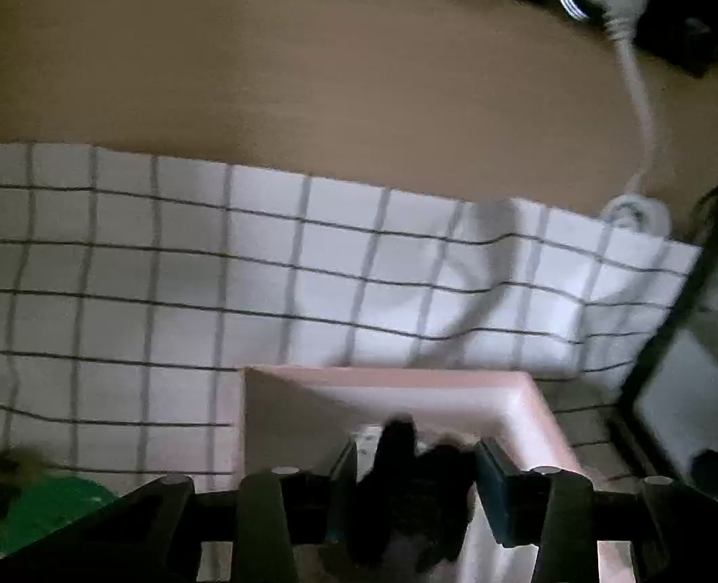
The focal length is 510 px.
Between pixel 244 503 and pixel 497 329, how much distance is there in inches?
13.07

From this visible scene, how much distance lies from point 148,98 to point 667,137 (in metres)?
0.369

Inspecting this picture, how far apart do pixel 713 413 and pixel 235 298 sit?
0.349 metres

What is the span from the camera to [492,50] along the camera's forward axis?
0.938 ft

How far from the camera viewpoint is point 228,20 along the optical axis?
256mm

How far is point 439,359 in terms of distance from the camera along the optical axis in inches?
14.72

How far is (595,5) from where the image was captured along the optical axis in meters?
0.229

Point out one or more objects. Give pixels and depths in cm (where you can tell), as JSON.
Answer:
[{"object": "checked cloth", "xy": [140, 284], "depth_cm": 30.9}, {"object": "dark clip", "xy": [412, 495]}, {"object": "pink box", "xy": [384, 390], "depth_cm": 32.5}, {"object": "green lid", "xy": [48, 509], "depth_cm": 17.6}]

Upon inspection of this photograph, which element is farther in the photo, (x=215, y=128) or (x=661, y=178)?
(x=661, y=178)

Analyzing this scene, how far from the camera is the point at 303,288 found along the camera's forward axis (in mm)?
346

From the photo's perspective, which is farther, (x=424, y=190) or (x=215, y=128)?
(x=424, y=190)

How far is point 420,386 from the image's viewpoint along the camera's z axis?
330 mm

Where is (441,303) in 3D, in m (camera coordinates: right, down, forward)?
(0.058, 0.008, 0.355)

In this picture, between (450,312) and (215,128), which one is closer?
(215,128)

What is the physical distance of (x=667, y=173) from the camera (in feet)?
1.147

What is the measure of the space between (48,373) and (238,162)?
0.178m

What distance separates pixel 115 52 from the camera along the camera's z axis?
253 millimetres

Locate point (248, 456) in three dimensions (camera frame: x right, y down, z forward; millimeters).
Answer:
(-60, 86, 256)
